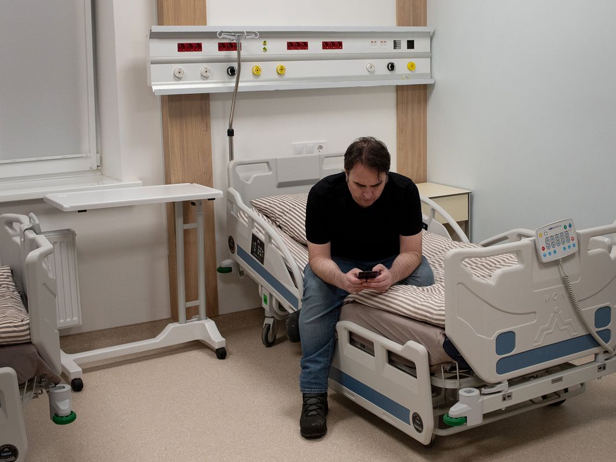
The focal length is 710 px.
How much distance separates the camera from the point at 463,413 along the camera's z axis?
2.26 m

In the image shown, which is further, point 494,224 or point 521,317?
point 494,224

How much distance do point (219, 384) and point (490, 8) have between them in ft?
7.80

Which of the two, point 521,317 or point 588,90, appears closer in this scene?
point 521,317

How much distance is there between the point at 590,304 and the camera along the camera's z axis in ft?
8.19

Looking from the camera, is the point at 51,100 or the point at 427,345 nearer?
the point at 427,345

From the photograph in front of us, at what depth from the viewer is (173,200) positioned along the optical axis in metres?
3.17

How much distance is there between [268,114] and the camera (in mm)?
3905

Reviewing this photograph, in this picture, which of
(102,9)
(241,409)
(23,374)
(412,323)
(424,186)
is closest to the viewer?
(23,374)

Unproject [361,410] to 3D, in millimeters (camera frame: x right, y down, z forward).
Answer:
(220, 736, 2915)

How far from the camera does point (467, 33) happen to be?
3930 millimetres

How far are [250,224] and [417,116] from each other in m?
1.41

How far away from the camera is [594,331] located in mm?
2512

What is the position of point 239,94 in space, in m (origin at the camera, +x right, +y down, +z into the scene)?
(-0.37, -0.72, 3.80)

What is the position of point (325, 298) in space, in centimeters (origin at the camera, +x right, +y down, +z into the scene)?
(7, 26, 275)

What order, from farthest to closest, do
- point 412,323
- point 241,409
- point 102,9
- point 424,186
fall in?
point 424,186, point 102,9, point 241,409, point 412,323

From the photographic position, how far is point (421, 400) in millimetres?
2354

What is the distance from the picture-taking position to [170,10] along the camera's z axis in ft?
11.4

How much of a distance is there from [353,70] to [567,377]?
2165 mm

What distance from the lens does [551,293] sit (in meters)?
2.38

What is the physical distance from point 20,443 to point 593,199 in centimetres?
263

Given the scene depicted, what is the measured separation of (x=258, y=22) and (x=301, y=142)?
2.26ft

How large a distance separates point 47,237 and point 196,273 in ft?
2.64
